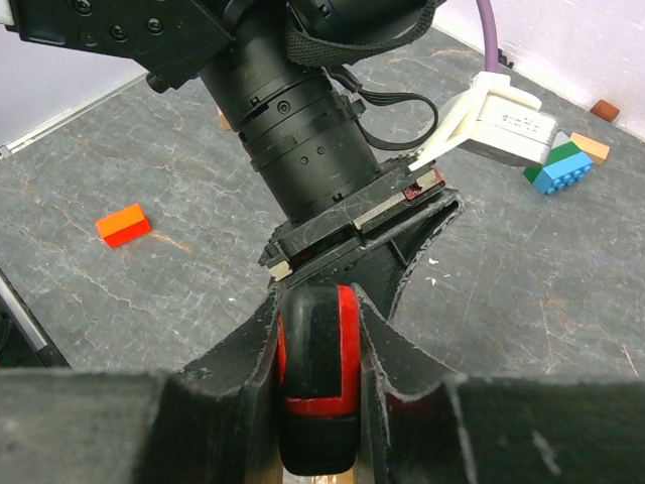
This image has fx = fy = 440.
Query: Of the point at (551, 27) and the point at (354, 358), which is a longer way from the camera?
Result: point at (551, 27)
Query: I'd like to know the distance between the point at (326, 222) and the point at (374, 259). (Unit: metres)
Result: 0.034
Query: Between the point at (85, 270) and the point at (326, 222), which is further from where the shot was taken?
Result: point at (85, 270)
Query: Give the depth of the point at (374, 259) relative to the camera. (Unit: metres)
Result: 0.217
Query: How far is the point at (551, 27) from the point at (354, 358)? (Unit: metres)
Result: 0.696
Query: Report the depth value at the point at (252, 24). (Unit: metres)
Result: 0.194
